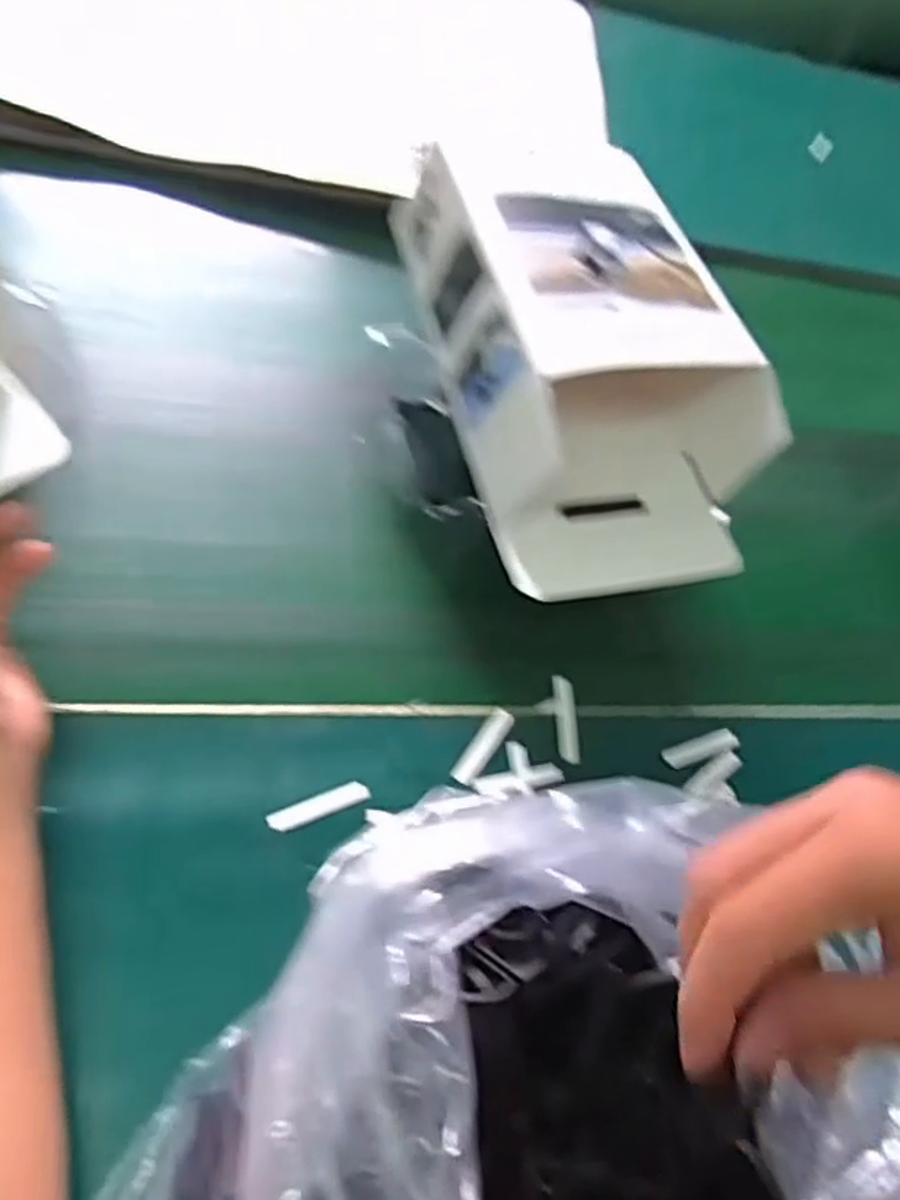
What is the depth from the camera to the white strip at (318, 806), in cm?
38.8
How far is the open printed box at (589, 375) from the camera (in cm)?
44.1
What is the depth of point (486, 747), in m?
0.420
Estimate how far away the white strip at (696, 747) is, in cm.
45.4
